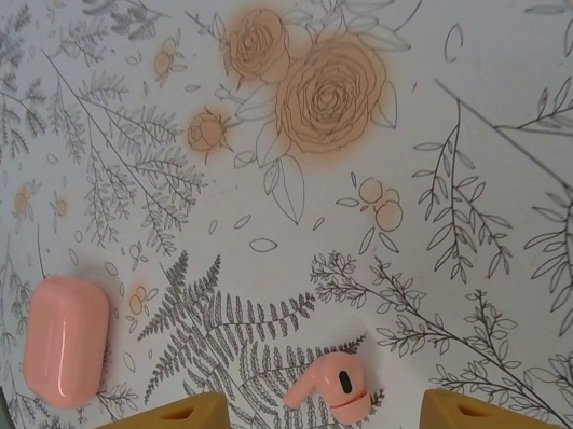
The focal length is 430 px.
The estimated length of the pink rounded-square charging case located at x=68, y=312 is 5.9 centimeters.
